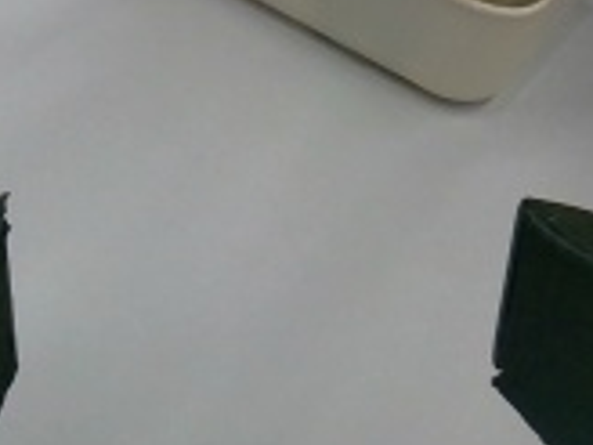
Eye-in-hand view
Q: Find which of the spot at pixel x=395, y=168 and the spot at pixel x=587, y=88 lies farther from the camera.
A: The more distant is the spot at pixel x=587, y=88.
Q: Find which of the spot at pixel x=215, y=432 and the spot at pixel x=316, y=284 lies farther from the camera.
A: The more distant is the spot at pixel x=316, y=284.
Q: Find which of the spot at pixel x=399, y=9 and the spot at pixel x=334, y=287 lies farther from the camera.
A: The more distant is the spot at pixel x=399, y=9.
